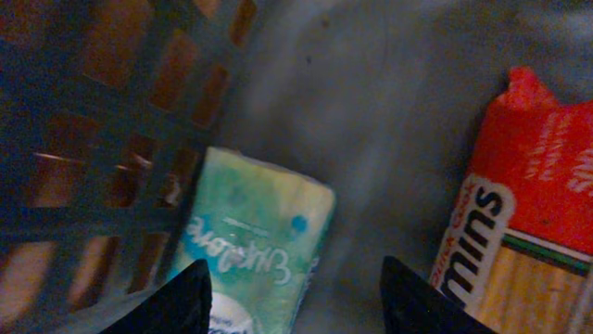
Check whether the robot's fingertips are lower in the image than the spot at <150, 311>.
no
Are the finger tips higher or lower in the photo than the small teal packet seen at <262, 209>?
lower
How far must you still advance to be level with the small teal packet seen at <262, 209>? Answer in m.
0.028m
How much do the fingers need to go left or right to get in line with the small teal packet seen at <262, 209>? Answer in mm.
13mm to the left
